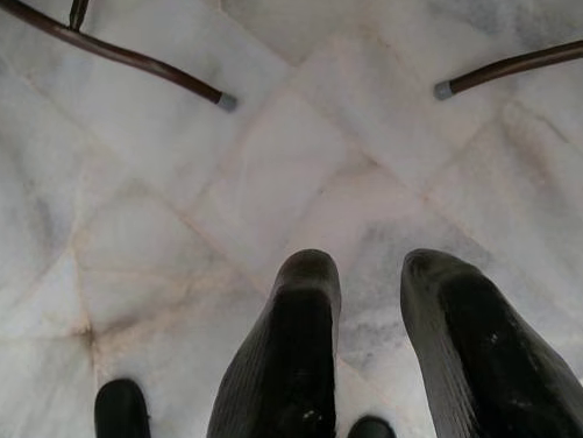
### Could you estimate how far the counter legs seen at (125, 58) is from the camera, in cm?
approximately 68.2 centimeters

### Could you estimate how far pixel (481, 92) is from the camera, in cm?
approximately 71.5 centimeters

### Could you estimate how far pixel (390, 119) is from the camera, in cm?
approximately 72.3 centimeters

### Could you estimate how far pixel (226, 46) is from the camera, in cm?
approximately 79.7 centimeters

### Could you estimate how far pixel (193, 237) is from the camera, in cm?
approximately 72.2 centimeters

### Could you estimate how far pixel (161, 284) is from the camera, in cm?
approximately 71.2 centimeters

